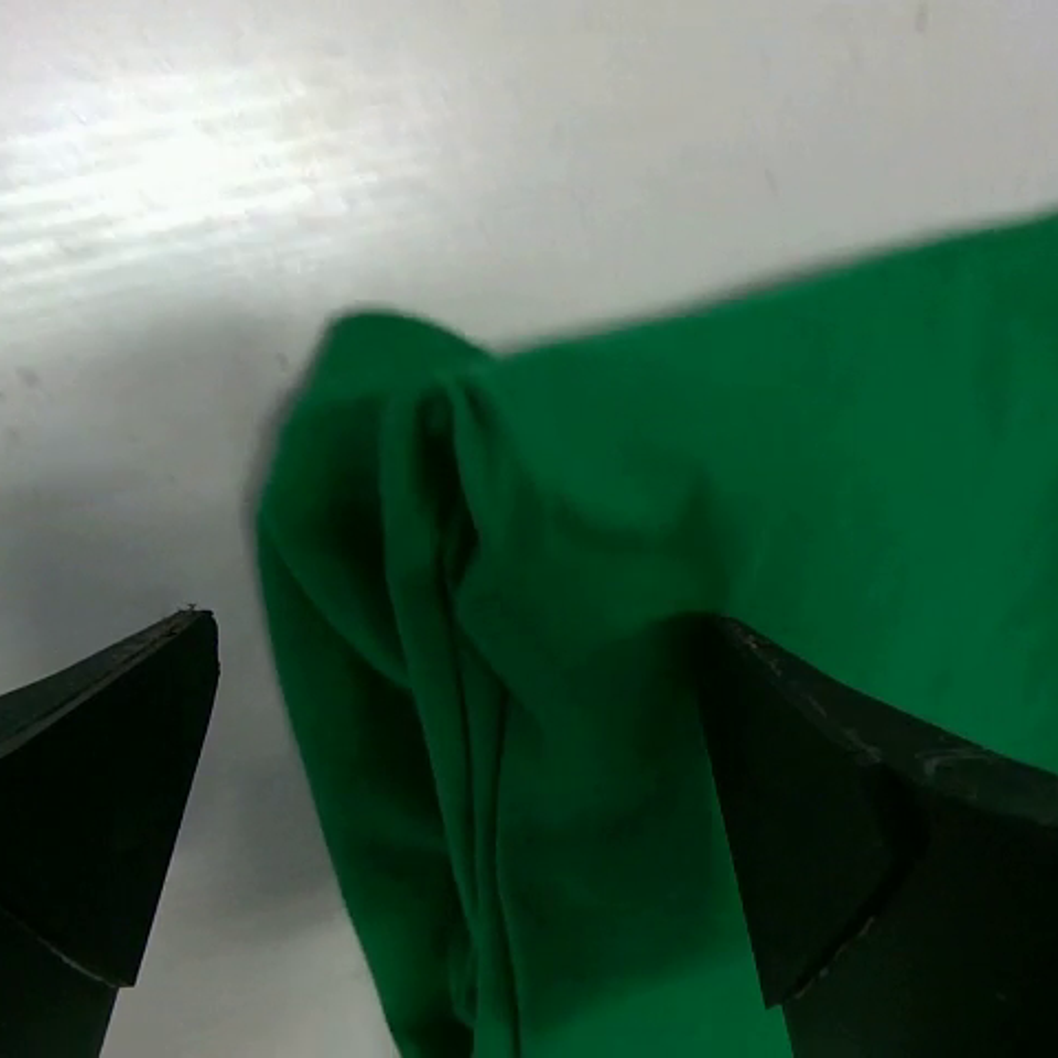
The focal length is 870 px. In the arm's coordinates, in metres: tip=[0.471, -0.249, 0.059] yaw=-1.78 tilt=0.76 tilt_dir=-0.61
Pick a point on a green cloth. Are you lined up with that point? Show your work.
Green cloth: pixel (889, 461)
Going straight down, the gripper lands at: (452, 634)
Gap right in the picture ~ 0.105 m
Gap up in the picture ~ 0.024 m
Picture right, in the arm's axes = (cos(yaw), sin(yaw)) = (cos(-1.78), sin(-1.78)) = (-0.208, -0.978)
Picture up, in the arm's axes = (-sin(yaw), cos(yaw)) = (0.978, -0.208)
Move = gap right * picture right + gap up * picture up = 0.105 * (-0.208, -0.978) + 0.024 * (0.978, -0.208) = (0.002, -0.108) m
Target = tip + move = (0.471, -0.249) + (0.002, -0.108) = (0.473, -0.357) m
Distance to move = sqrt(0.002**2 + (-0.108)**2) = 0.108 m
Lined up (within 0.02 m)? 0.108 >= 0.02, so no
